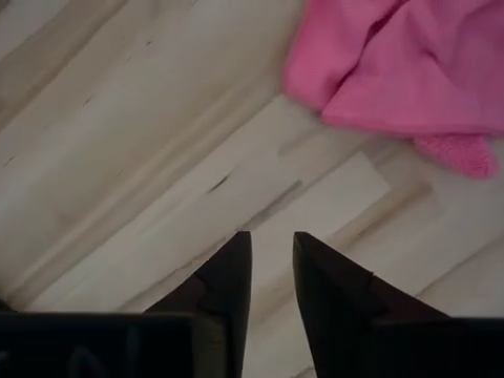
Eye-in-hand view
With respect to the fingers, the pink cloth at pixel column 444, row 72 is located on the right.
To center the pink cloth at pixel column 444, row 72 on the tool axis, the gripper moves 0.12 m to the right and 0.05 m up.
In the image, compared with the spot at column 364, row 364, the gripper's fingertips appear higher.
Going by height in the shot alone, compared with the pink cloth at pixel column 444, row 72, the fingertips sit lower.
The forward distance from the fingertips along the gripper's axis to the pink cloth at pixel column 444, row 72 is 0.14 m.
